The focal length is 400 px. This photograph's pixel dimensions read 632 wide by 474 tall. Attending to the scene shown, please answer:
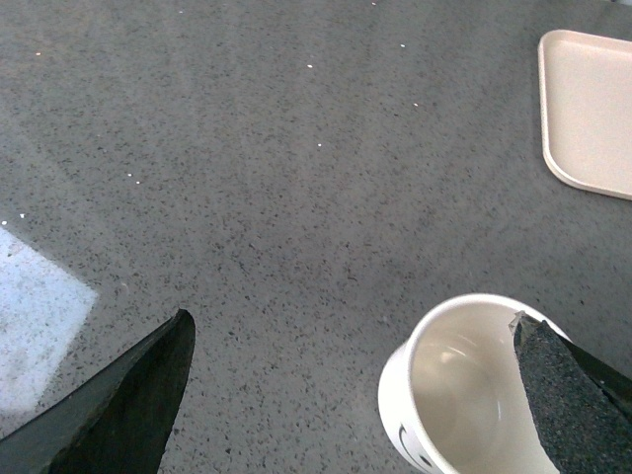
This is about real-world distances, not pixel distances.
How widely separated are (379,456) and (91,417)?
21.6 centimetres

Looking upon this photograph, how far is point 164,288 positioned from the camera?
278 mm

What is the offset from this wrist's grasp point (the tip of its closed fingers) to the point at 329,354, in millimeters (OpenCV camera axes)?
(1, 54, 163)

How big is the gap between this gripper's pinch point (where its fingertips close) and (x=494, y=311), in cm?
12.8

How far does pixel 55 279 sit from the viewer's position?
277 mm

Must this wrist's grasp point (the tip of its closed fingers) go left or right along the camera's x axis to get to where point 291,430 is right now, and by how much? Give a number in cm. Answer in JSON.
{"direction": "left", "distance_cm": 2.3}

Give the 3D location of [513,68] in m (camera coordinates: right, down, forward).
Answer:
(0.210, -0.184, 0.412)

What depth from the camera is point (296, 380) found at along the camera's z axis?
255 mm

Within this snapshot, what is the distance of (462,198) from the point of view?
0.33 m

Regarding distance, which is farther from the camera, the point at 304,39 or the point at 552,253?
the point at 304,39

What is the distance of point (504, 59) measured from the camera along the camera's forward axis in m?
0.42

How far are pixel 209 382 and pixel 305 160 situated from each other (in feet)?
0.63

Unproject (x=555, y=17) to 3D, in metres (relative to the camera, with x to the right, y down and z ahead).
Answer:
(0.284, -0.266, 0.460)

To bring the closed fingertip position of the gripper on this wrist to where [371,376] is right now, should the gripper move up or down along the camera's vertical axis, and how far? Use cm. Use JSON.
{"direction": "down", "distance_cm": 6.7}

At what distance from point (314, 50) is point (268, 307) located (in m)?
0.28

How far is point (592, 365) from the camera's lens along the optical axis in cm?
7.9

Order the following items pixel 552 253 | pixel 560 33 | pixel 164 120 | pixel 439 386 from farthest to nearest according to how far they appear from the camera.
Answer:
pixel 560 33
pixel 164 120
pixel 552 253
pixel 439 386

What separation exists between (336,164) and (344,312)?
131 mm

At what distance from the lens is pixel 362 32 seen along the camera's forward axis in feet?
1.40

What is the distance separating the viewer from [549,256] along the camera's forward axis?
30.7cm

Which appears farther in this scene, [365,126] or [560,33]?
[560,33]

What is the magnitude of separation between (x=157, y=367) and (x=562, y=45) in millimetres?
532

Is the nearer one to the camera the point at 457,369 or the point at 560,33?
the point at 457,369

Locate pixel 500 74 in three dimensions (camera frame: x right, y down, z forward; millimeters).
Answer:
(193, -174, 406)

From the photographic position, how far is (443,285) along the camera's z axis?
0.29 m

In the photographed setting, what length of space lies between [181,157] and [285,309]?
0.16 meters

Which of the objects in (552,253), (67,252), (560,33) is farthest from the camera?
(560,33)
